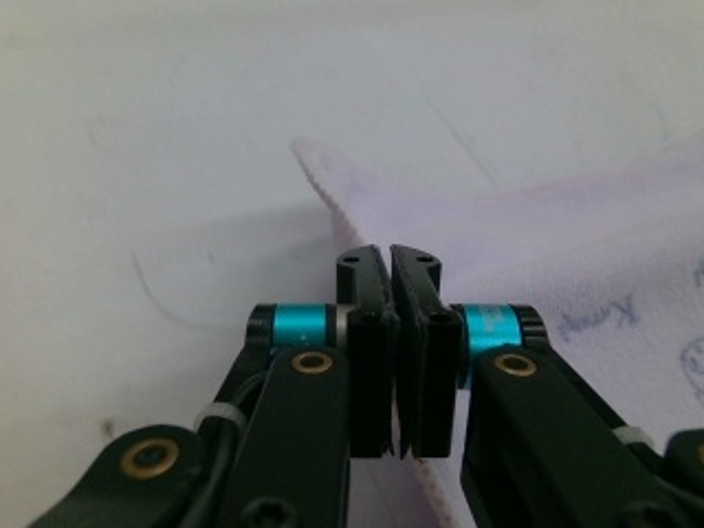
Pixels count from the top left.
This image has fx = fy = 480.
deeper of the surface at (207,260) and the surface at (40,42): the surface at (40,42)
camera-nearest of the surface at (51,36) and the surface at (199,172): the surface at (199,172)
extra depth of the surface at (190,97) over the surface at (9,427): 8 cm
the surface at (40,42) / the surface at (199,172) distance: 10 cm
the surface at (31,273) to the surface at (190,97) dist: 10 cm
measured depth of the surface at (31,273): 14 cm
